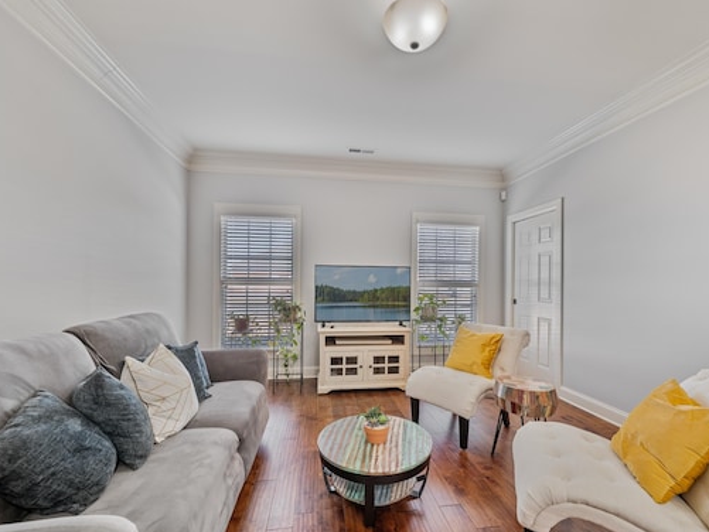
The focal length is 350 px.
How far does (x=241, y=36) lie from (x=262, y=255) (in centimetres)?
244

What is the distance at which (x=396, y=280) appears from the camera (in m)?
4.38

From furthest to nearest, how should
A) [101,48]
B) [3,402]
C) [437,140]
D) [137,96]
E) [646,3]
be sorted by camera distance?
[437,140], [137,96], [101,48], [646,3], [3,402]

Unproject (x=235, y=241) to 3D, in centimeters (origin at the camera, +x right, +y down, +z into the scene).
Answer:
(-138, -28, 422)

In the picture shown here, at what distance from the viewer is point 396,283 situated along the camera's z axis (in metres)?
4.38

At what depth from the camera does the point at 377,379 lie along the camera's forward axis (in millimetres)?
3855

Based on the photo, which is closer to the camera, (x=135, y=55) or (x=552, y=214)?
(x=135, y=55)

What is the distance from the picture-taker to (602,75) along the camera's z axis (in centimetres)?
247

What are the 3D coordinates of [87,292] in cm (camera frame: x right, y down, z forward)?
(-170, 17, 233)

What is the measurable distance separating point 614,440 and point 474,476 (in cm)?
87

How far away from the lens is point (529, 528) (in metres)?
1.29

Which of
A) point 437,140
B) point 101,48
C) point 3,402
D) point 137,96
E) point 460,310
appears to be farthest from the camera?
point 460,310

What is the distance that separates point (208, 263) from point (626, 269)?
13.6ft

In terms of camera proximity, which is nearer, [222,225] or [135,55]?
[135,55]

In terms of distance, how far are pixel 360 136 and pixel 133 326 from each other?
8.44 ft

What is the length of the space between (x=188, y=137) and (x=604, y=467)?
420 cm

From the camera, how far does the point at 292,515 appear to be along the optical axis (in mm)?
1798

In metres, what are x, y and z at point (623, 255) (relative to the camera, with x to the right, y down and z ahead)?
(2.21, -0.08, 2.82)

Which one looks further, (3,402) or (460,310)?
(460,310)

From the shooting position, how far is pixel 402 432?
2.06 m

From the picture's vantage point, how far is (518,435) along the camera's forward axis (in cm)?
176

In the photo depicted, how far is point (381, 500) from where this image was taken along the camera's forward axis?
69.9 inches

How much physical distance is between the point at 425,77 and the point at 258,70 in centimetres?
117
